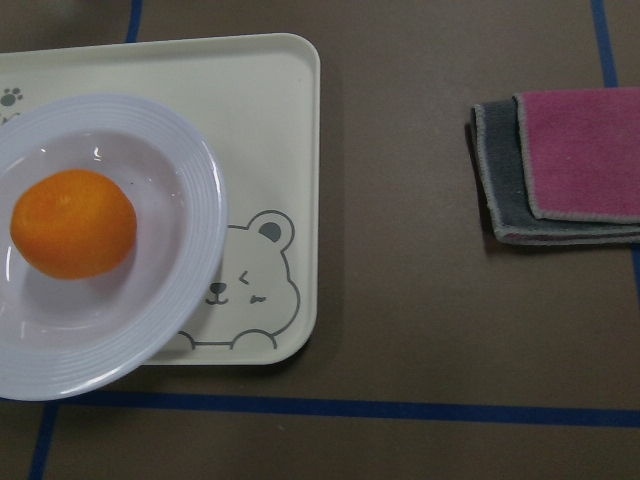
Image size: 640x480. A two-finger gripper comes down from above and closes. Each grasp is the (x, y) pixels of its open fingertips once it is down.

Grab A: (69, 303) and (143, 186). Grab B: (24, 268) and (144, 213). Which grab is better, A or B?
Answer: B

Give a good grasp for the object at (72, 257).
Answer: [[40, 284], [120, 174]]

